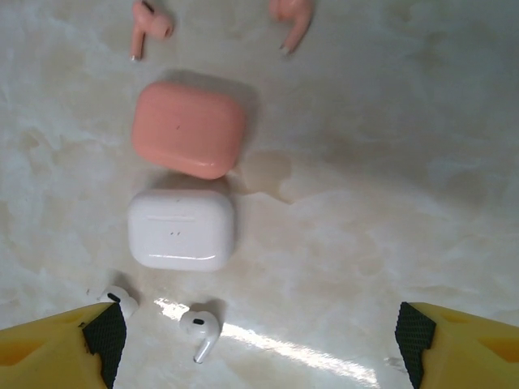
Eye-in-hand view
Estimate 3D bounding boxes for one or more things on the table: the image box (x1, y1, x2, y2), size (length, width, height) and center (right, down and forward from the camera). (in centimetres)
1. pink earbud case: [132, 82, 246, 179]; [5.7, 4.3, 2.1]; [-3.7, -3.4, 17.2] cm
2. white earbud case: [128, 190, 234, 271]; [5.6, 4.3, 1.9]; [-4.2, 1.9, 17.8] cm

